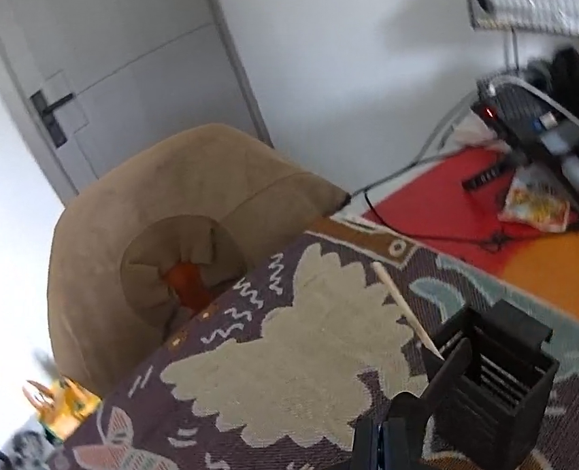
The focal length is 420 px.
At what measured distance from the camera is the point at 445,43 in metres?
0.822

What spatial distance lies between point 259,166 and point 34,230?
3.900ft

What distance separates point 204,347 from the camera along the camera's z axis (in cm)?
47.6

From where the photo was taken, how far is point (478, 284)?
392 mm

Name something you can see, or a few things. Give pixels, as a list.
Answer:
- black utensil (445, 377)
- black slotted holder (500, 394)

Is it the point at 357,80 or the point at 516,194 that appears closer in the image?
the point at 516,194

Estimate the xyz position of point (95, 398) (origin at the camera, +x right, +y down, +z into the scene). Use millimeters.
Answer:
(-656, 484, 1191)

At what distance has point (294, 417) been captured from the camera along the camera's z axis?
0.356 meters

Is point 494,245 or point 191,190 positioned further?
point 191,190

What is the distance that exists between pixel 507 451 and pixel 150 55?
5.366ft

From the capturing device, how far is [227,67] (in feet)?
5.382

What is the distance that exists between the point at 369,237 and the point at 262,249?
194 mm

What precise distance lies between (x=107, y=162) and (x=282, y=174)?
1.115m

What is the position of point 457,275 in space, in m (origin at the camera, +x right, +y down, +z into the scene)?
(0.175, 0.040, 0.413)

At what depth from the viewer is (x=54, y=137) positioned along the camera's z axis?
4.370 ft

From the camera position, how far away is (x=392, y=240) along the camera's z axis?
1.639 feet

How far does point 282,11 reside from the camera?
122.5 centimetres
